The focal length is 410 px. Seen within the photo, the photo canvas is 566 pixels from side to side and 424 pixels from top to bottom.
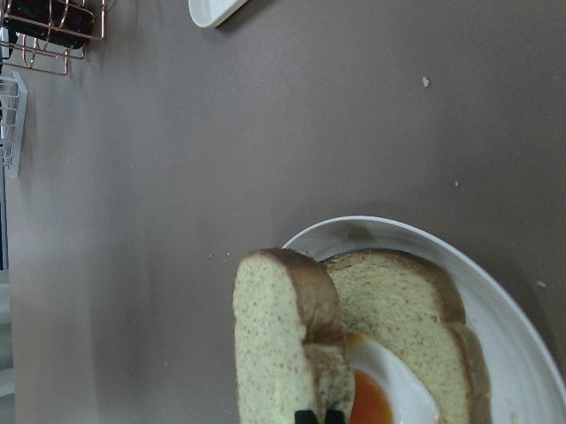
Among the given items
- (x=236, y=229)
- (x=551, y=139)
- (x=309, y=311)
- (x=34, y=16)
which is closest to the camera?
(x=309, y=311)

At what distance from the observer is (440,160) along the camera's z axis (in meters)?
0.213

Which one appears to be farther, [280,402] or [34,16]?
[34,16]

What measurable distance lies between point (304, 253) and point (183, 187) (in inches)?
7.59

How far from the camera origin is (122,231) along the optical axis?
0.527m

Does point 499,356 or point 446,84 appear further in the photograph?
point 446,84

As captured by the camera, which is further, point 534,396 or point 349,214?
point 349,214

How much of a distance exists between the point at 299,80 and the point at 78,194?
51.0 cm

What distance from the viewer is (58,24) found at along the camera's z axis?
564 mm

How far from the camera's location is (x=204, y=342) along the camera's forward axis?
387mm

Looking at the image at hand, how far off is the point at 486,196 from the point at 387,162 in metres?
0.059

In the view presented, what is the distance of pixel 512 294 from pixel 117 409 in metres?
0.542

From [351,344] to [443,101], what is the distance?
140 mm

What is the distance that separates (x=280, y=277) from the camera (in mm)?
171

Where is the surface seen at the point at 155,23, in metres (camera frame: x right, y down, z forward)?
(-0.142, -0.206, 0.449)

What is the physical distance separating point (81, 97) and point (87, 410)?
1.617 ft

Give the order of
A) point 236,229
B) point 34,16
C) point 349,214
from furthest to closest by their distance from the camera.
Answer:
point 34,16
point 236,229
point 349,214

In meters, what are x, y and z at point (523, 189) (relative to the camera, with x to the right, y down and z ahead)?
(0.108, -0.010, 0.185)

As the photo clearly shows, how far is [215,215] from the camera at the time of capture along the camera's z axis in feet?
1.211

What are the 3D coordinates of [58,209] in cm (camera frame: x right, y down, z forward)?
(-41.1, -0.2, 74.5)

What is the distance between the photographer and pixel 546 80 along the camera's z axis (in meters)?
0.177

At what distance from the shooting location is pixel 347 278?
23.2 centimetres

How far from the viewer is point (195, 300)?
1.301 feet
